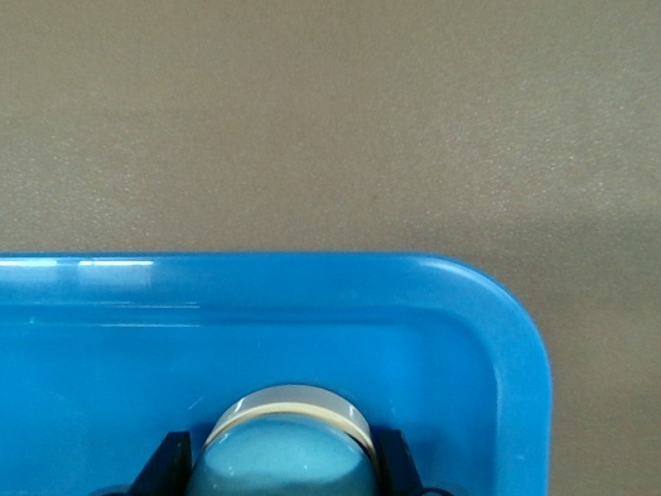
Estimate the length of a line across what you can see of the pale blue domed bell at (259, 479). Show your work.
Real size ≈ 5.2 cm
Edge pixels: (191, 479), (379, 479)
Apparent size = 379 - 191 = 188 px
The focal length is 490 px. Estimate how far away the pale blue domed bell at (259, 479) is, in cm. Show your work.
Depth = focal length × real size / apparent size = 490 × 5.2 / 188 = 13.6 cm
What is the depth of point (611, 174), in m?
0.147
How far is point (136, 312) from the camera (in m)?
0.155
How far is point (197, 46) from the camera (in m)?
0.150
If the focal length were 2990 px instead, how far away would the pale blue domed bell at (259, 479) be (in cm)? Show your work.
Depth = focal length × real size / apparent size = 2990 × 5.2 / 188 = 82.7 cm
